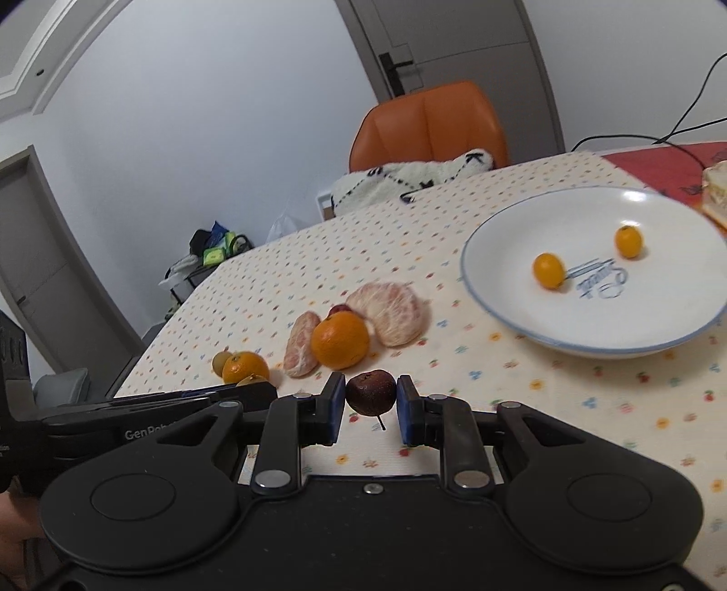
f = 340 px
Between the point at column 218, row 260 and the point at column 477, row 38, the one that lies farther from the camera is the point at column 218, row 260.
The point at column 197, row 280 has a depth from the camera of 200 centimeters.
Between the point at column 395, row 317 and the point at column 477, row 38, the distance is 166 centimeters.
